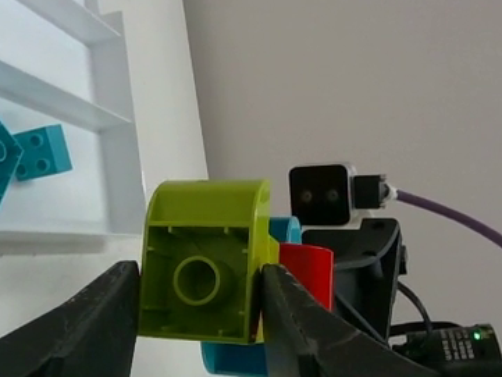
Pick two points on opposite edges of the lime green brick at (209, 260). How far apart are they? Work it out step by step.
Actual size: about 4.2 cm
Edge pixels: (204, 339), (215, 183)
Size in pixels = sqrt((215 - 204)^2 + (339 - 183)^2) = 156 px
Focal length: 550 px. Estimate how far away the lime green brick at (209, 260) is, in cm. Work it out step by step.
Depth = focal length * actual size / size in pixels = 550 * 4.2 / 156 = 14.8 cm
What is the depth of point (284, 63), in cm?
78.4
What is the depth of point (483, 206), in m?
0.705
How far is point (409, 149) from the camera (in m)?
0.732
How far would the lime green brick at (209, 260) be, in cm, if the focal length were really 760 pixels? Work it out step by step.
Depth = focal length * actual size / size in pixels = 760 * 4.2 / 156 = 20.5 cm
